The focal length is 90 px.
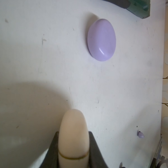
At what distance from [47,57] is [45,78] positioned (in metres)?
0.02

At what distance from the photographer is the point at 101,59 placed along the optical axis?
0.414ft

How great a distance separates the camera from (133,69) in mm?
243

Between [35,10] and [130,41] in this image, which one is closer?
[35,10]

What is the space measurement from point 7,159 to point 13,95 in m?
0.05

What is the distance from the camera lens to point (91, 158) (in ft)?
0.21

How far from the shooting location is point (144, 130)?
0.34m

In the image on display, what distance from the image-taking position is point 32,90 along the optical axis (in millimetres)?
76

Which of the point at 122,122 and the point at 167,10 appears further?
the point at 167,10

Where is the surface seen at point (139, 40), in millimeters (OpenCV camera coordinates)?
(146, -109, 268)

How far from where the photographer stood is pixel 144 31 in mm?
299

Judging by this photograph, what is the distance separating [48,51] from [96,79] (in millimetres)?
77

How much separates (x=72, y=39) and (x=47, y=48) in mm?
32

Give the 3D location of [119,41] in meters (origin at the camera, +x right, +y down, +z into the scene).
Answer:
(0.065, -0.076, 0.185)

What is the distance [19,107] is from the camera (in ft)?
0.23

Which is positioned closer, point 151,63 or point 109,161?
point 109,161

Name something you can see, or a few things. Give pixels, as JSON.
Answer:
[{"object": "cream charging case", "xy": [72, 127]}]

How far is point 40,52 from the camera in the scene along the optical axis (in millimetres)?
79
